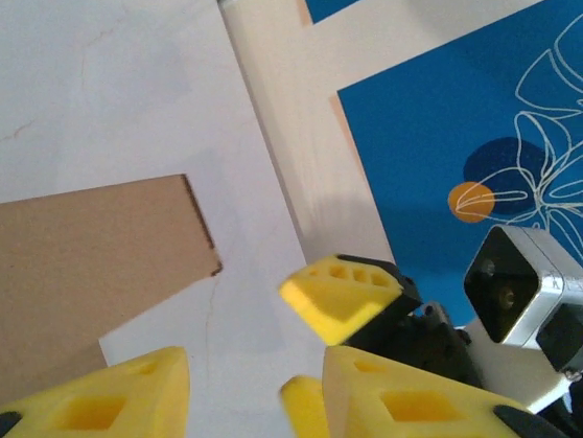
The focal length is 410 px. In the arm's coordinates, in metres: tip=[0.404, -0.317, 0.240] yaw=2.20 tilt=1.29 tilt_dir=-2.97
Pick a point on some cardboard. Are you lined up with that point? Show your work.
Cardboard: at (22, 282)
Spot straight below the gripper: left of the picture
Error right in the picture ≈ -0.030 m (measured parallel to the ground, though from here the point appears right of the landing spot)
Error up in the picture ≈ 0.025 m
Picture right, in the arm's axes = (cos(yaw), sin(yaw)) = (cos(2.20), sin(2.20)) = (-0.589, 0.808)
Picture up, in the arm's axes = (-sin(yaw), cos(yaw)) = (-0.808, -0.589)
Move = error right · picture right + error up · picture up = -0.030 · (-0.589, 0.808) + 0.025 · (-0.808, -0.589) = (-0.003, -0.039) m
Goal = tip + move = (0.404, -0.317) + (-0.003, -0.039) = (0.401, -0.356) m
Distance to move = √((-0.003)² + (-0.039)²) = 0.039 m
Lined up (within 0.02 m)? 0.039 ≥ 0.02, so no
